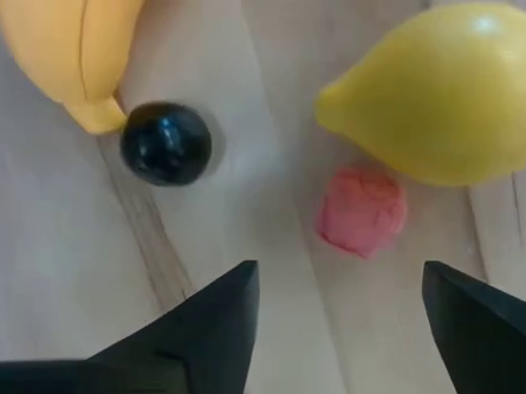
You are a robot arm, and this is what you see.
The side of the image the lemon at column 454, row 102 must move toward to reach the banana at column 69, row 36 is the left.
Looking at the image, the lemon at column 454, row 102 is positioned relative to the banana at column 69, row 36 in this vertical direction: down.
